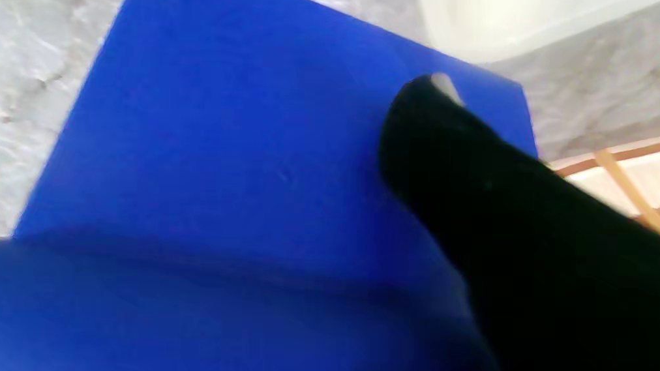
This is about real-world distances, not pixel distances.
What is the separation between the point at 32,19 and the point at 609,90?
36.9 cm

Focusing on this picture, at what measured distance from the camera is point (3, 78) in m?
0.193

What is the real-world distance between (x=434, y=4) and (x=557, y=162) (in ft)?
0.871

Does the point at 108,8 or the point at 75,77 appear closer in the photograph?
the point at 108,8

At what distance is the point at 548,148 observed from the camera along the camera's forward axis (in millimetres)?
351

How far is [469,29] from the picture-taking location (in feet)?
0.665

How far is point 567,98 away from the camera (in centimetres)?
27.9

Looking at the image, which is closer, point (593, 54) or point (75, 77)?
point (75, 77)

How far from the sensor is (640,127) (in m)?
0.332

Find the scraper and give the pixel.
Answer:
[274,178]

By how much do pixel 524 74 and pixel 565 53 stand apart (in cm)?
2.5

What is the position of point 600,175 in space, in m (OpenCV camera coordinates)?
(0.258, -0.009, 0.348)

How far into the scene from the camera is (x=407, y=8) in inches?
7.43

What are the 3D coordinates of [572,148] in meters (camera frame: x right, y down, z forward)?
(0.235, -0.035, 0.353)

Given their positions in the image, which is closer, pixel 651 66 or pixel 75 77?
pixel 75 77

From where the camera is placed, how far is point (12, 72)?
19.1 cm

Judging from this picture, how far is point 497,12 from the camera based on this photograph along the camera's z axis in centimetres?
19.2

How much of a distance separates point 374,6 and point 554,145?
252mm
